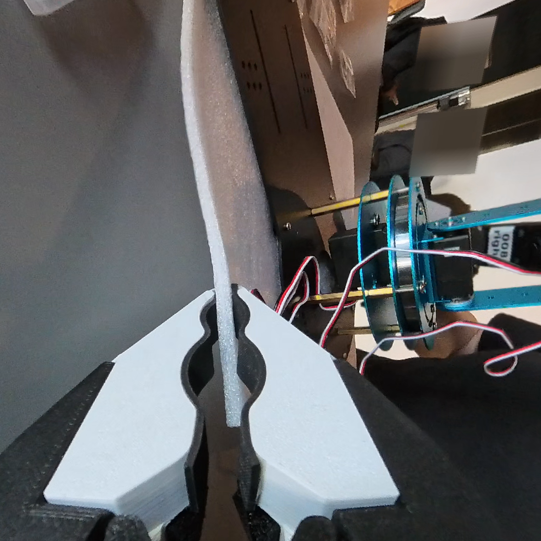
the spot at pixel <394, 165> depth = 394.2 centimeters.
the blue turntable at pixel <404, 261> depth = 23.8 centimeters.
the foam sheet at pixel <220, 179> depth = 18.8 centimeters.
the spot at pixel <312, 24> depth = 37.8 centimeters.
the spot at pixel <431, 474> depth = 6.7 centimeters.
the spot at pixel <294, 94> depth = 28.8 centimeters.
